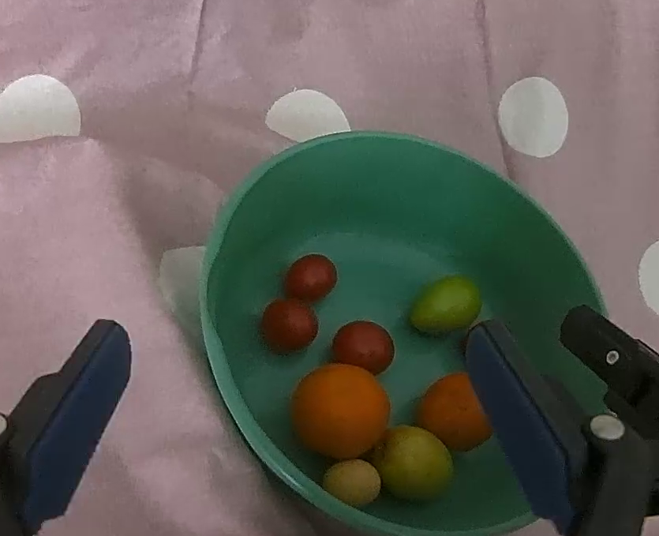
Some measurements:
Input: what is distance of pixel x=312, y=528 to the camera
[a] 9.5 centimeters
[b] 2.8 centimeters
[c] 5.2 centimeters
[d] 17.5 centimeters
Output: [d] 17.5 centimeters
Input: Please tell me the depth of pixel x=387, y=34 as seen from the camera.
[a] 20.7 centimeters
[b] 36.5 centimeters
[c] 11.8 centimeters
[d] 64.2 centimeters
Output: [b] 36.5 centimeters
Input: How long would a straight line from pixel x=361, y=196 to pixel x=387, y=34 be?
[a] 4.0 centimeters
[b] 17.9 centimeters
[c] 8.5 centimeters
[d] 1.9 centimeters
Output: [b] 17.9 centimeters
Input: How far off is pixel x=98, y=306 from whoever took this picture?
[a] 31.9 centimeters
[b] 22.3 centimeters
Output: [b] 22.3 centimeters
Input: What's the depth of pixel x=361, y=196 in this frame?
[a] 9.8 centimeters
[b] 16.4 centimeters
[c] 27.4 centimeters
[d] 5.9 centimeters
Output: [c] 27.4 centimeters
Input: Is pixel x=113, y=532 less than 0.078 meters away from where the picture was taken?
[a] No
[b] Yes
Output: [a] No
